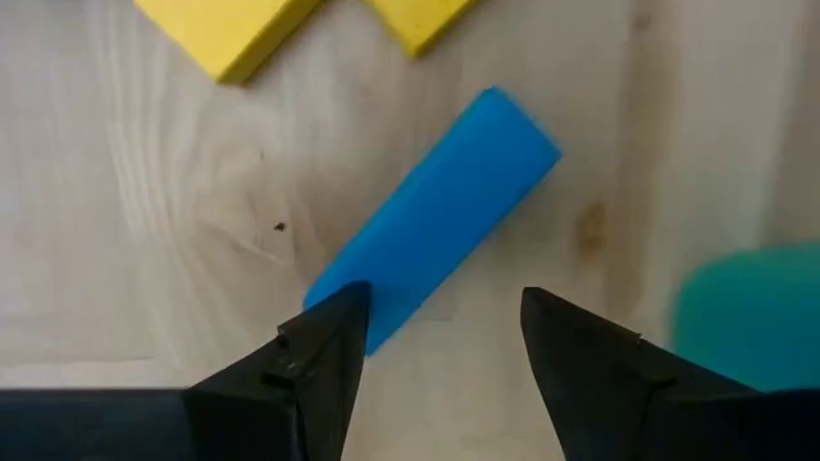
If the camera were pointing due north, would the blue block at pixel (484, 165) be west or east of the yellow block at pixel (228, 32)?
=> East.
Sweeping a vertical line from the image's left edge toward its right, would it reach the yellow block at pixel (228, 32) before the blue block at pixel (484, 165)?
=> Yes.
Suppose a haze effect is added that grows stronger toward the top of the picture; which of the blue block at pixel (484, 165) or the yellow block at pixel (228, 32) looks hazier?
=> The yellow block.
